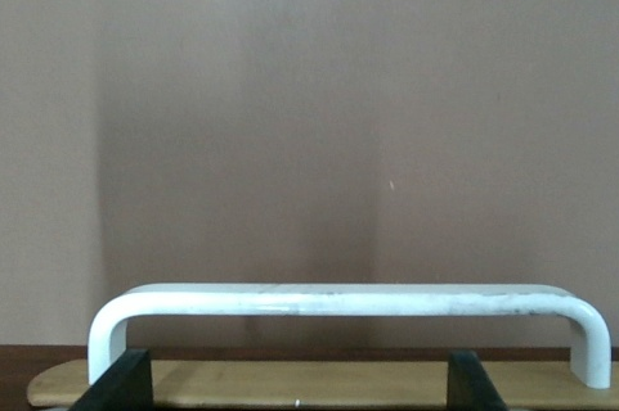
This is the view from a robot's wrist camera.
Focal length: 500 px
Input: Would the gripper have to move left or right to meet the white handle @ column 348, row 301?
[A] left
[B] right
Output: [B]
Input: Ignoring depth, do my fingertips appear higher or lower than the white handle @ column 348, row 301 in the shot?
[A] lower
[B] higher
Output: [A]
